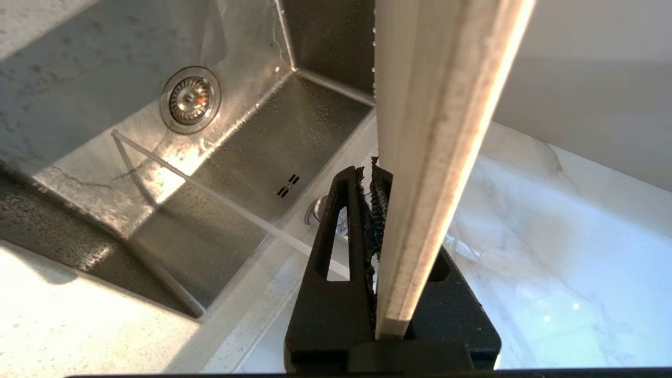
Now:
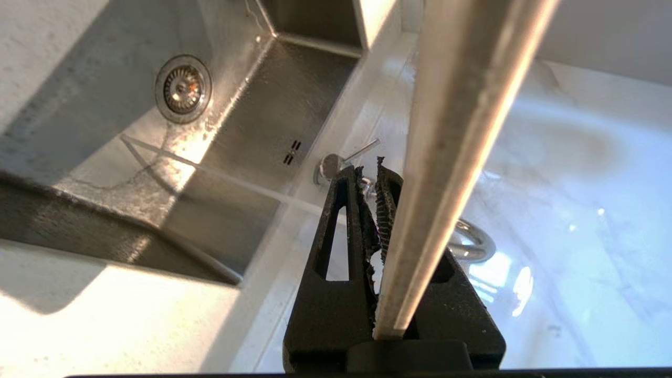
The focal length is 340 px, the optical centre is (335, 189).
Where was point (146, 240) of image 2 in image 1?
[108, 249]
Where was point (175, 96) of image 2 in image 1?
[181, 105]
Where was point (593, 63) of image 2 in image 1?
[597, 156]
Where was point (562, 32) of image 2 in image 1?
[571, 121]
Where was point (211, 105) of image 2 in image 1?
[215, 122]
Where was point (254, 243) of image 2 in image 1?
[227, 274]
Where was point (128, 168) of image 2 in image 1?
[111, 167]
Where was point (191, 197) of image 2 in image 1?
[171, 211]
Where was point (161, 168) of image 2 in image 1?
[147, 174]
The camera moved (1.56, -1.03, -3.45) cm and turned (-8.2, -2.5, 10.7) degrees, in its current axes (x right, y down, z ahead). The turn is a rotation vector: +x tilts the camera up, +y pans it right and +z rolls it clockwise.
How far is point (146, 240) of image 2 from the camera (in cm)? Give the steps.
In image 1: (108, 249)
Lens distortion: small
Without the rotation = (108, 249) rotated by (8.2, 2.5, -10.7) degrees = (143, 237)
Shift in x = 143 - 146 = -3 px, too small to triangulate
Depth by eye ≈ 56.1 cm
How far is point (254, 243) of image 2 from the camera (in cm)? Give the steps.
In image 1: (227, 274)
Lens distortion: small
Without the rotation = (227, 274) rotated by (8.2, 2.5, -10.7) degrees = (258, 240)
Shift in x = 258 - 254 = 4 px, too small to triangulate
Depth by eye ≈ 60.3 cm
